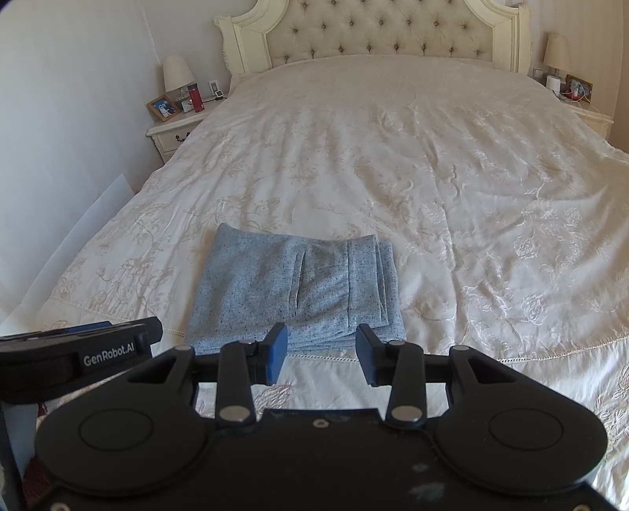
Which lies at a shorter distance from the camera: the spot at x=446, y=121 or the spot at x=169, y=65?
spot at x=446, y=121

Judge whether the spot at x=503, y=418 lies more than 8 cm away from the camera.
No

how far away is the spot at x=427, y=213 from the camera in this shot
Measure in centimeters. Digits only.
49.7

